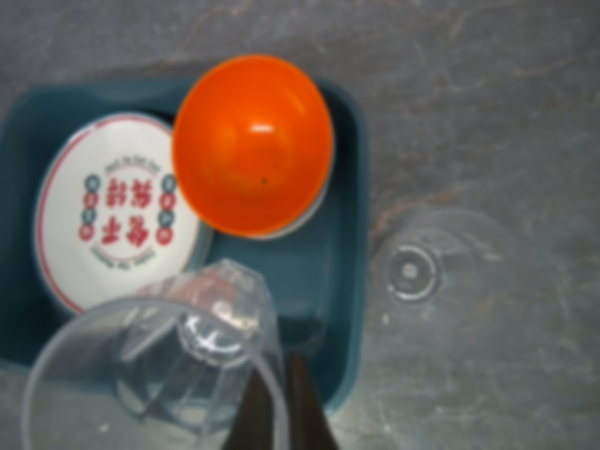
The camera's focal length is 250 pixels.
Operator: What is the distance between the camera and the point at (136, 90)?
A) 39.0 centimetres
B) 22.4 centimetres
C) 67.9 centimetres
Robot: B) 22.4 centimetres
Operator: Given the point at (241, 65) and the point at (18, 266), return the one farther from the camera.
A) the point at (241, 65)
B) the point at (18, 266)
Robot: B) the point at (18, 266)
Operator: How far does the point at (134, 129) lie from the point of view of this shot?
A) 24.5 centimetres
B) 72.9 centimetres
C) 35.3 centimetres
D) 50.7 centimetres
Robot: A) 24.5 centimetres
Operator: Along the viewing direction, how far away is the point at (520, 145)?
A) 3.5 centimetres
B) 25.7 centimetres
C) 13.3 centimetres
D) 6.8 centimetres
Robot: B) 25.7 centimetres
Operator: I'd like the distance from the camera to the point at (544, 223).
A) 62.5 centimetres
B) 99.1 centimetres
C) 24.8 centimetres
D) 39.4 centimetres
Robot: C) 24.8 centimetres
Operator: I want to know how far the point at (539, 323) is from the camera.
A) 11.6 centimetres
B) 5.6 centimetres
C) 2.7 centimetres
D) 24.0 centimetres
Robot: D) 24.0 centimetres
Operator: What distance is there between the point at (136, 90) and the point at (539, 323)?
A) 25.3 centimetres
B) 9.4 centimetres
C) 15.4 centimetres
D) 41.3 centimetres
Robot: D) 41.3 centimetres
